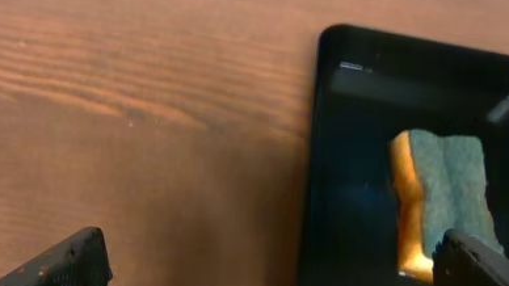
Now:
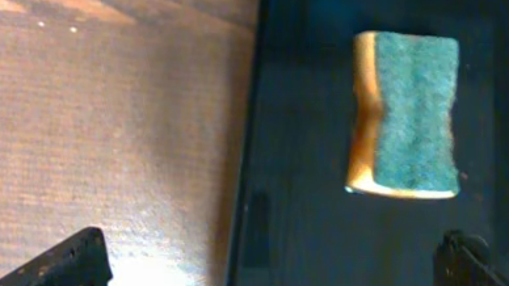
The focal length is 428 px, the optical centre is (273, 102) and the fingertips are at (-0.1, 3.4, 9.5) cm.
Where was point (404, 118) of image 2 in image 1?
[443, 200]
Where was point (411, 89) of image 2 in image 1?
[446, 177]
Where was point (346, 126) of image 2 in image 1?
[392, 219]
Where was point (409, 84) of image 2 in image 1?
[444, 173]
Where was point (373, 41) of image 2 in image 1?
[407, 138]
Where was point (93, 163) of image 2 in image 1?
[160, 238]
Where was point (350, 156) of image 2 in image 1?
[399, 244]
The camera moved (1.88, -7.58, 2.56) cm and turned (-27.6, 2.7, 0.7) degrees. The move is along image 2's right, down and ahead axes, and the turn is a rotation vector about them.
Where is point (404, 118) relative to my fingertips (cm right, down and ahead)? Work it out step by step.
Match in image 1: (443, 200)
Lens distortion: small
Without the rotation = (443, 200) rotated by (27.6, -2.7, -0.7) degrees = (421, -12)
Shift in y = -12 - 118 = -130 px
Pixels from centre = -12 - 102 = -114 px
Depth = (focal length * move down - pixels from centre * move ahead) / shift = (428 * (-7.58) - (-114) * 2.56) / (-130) = (-3244.24 - (-291.84)) / (-130) = -2952.4 / (-130) = 22.7 cm
Right of the camera = (x - centre x) * depth / focal length = (404 - 273) * 22.7 / 428 = 6.9 cm
Down from the camera = (y - centre y) * depth / focal length = (118 - 102) * 22.7 / 428 = 0.8 cm
From the fingertips = (right, down, depth) - fingertips = (6.9, 0.8, 22.7) - (-0.1, 3.4, 9.5) = (7.0, -2.6, 13.2) cm
If I closed now, would that point be between the fingertips? no
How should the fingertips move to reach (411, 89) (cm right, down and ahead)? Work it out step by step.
Match in image 1: (446, 177)
Lens distortion: small
Without the rotation = (446, 177) rotated by (27.6, -2.7, -0.7) degrees = (428, -36)
Shift in y = -36 - 89 = -125 px
Pixels from centre = -36 - 102 = -138 px
Depth = (focal length * move down - pixels from centre * move ahead) / shift = (428 * (-7.58) - (-138) * 2.56) / (-125) = (-3244.24 - (-353.28)) / (-125) = -2890.96 / (-125) = 23.1 cm
Right of the camera = (x - centre x) * depth / focal length = (411 - 273) * 23.1 / 428 = 7.4 cm
Down from the camera = (y - centre y) * depth / focal length = (89 - 102) * 23.1 / 428 = -0.7 cm
From the fingertips = (right, down, depth) - fingertips = (7.4, -0.7, 23.1) - (-0.1, 3.4, 9.5) = (7.5, -4.1, 13.6) cm
If I closed now, would that point be between the fingertips? no
